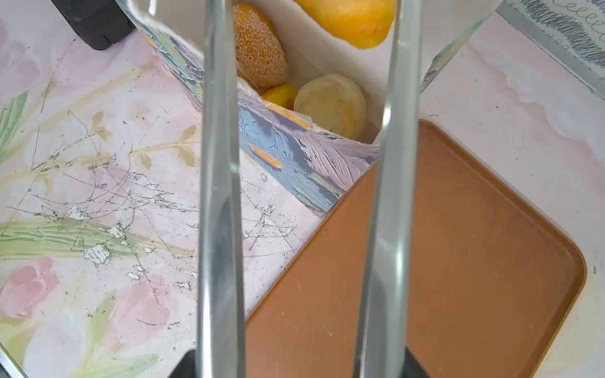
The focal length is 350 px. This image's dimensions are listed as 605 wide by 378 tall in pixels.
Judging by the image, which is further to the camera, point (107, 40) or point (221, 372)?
point (107, 40)

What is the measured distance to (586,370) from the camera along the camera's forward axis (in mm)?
412

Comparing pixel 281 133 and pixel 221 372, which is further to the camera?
pixel 281 133

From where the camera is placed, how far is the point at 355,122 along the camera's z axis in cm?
34.2

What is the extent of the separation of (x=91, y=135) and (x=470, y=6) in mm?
421

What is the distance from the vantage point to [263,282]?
1.318 ft

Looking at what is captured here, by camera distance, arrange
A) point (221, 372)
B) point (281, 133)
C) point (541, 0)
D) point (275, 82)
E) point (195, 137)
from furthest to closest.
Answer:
point (541, 0)
point (195, 137)
point (275, 82)
point (281, 133)
point (221, 372)

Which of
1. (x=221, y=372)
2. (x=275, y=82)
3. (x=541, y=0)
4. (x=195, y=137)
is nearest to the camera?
(x=221, y=372)

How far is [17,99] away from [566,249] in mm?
689

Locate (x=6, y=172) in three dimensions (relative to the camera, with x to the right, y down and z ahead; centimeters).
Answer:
(-35.1, -1.9, 40.2)

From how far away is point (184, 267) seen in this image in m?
0.399

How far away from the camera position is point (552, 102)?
0.463 m

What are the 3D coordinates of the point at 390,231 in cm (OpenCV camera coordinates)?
(1.9, 0.8, 7.6)

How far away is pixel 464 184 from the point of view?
434 mm

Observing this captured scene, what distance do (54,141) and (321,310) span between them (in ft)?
1.211

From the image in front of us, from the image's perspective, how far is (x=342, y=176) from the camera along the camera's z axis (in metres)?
0.223

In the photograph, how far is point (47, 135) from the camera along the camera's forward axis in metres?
0.412

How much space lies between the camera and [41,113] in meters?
0.416

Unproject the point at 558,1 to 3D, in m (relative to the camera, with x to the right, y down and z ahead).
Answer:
(0.334, -0.229, 0.453)

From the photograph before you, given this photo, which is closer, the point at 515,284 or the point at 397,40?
the point at 397,40

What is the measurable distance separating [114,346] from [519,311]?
454 millimetres

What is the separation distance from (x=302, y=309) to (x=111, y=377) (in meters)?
0.214

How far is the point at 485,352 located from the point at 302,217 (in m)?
0.245
